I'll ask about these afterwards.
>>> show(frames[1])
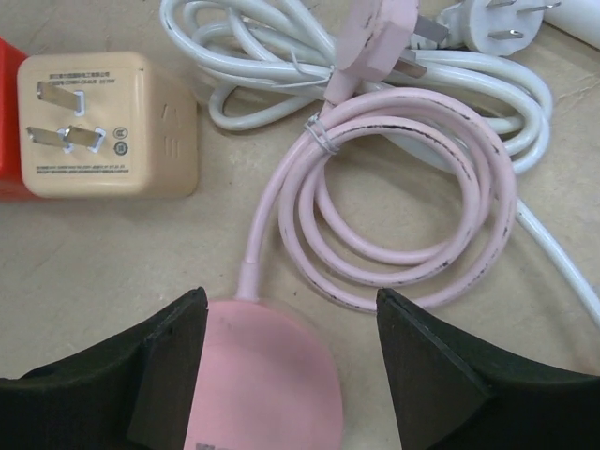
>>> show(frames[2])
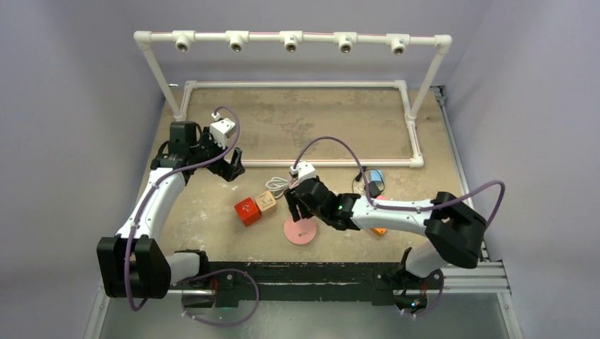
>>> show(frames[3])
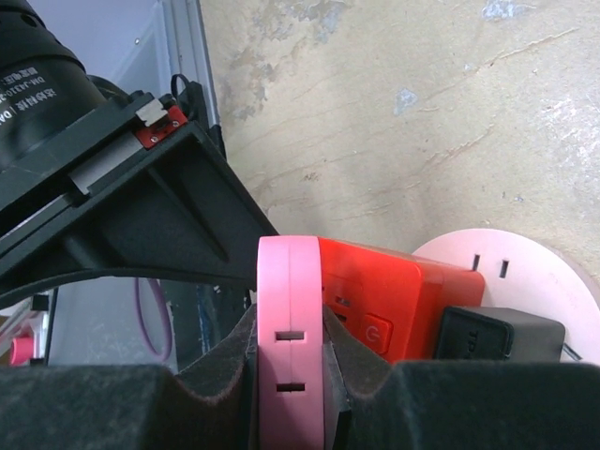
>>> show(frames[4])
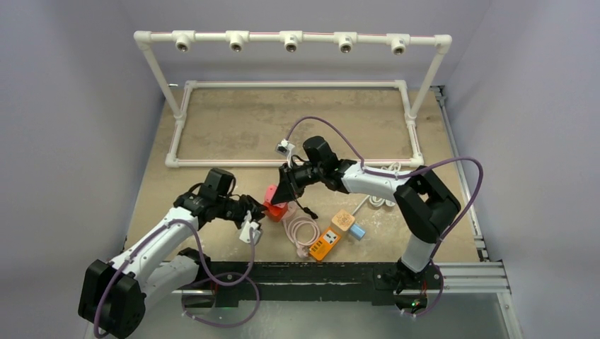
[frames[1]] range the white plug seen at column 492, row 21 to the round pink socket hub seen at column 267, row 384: 188 mm
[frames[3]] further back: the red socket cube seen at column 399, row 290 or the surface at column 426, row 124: the surface at column 426, row 124
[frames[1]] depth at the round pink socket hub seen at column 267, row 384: 183 mm
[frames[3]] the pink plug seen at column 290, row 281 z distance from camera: 102 mm
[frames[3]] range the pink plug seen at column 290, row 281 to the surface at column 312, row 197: 209 mm
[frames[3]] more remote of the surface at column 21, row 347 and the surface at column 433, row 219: the surface at column 21, row 347
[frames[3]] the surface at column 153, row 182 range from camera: 154 mm
